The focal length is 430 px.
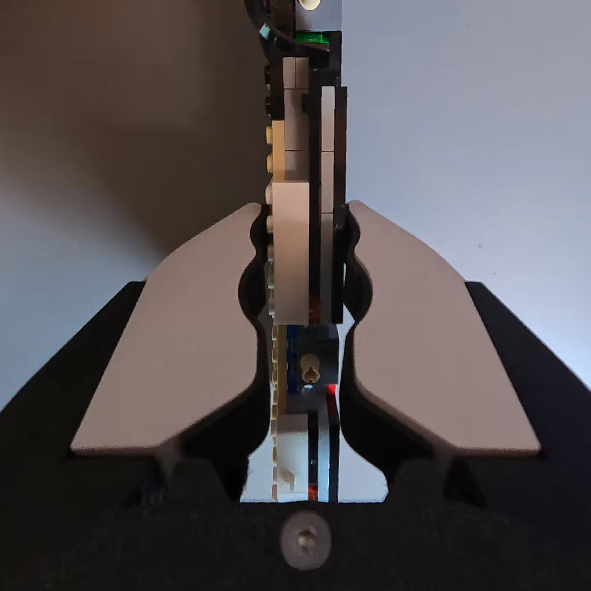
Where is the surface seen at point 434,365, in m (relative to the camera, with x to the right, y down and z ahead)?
(0.024, 0.011, 0.077)

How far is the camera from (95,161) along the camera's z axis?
0.174 m

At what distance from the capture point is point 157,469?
0.067 m

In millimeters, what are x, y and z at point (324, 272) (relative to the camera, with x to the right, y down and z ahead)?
(8, -8, 119)

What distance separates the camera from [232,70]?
158 millimetres

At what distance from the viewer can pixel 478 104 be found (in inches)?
6.23

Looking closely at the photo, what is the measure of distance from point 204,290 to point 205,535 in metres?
0.049

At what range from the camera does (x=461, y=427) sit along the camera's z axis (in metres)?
0.069

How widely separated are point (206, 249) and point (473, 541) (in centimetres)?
7.7

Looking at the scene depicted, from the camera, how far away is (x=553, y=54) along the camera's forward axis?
0.492 feet

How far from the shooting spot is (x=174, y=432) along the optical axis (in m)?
0.069

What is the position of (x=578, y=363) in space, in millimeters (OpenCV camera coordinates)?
(128, 28, 198)

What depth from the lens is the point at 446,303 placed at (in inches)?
3.51

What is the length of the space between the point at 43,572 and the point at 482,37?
0.614 ft

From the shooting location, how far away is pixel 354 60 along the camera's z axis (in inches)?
6.07
